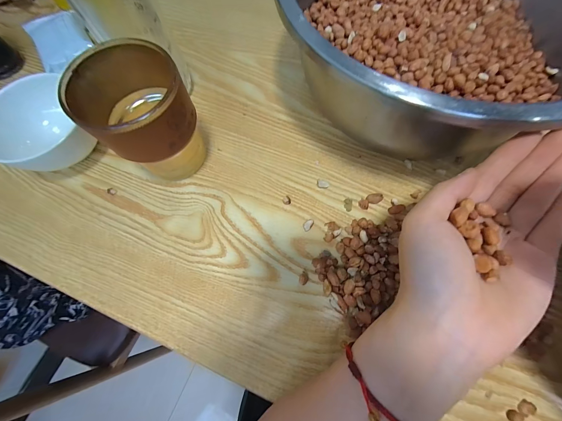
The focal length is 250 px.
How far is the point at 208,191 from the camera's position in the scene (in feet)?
0.88

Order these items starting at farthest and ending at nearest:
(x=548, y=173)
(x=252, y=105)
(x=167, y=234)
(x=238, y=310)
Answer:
(x=252, y=105) > (x=167, y=234) > (x=238, y=310) > (x=548, y=173)

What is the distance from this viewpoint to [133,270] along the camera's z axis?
0.25 meters

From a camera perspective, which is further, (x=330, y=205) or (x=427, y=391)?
(x=330, y=205)

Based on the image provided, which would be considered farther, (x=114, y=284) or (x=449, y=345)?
(x=114, y=284)

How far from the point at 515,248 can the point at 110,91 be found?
0.32m

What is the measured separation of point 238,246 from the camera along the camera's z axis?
0.25 metres

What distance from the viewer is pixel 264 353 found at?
8.50 inches

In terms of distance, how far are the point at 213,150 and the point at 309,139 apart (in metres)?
0.11

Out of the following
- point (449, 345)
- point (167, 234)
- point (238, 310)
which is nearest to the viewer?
point (449, 345)

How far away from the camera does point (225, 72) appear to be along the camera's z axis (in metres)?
0.33

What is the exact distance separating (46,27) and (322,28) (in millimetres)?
361

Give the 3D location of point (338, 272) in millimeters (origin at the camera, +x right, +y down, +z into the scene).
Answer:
(53, 57, 228)

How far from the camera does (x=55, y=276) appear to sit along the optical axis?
243 millimetres

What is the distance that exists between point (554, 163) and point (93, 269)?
0.38 m

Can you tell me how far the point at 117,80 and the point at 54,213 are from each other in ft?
0.54

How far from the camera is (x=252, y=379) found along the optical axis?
20.9cm

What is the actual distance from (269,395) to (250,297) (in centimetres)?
7.9

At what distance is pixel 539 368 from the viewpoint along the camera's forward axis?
0.662 feet

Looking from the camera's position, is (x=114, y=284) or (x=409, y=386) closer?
(x=409, y=386)

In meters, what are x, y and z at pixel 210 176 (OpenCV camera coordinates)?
(-0.079, -0.038, 0.276)

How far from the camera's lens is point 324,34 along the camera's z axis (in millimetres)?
260

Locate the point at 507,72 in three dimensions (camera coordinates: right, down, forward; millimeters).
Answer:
(222, -136, 242)
